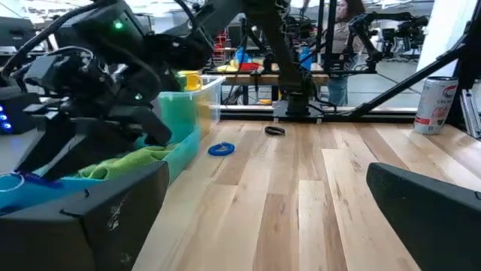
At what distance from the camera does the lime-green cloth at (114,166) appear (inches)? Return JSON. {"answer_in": 15.1}
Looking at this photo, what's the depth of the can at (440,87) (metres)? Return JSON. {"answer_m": 0.614}
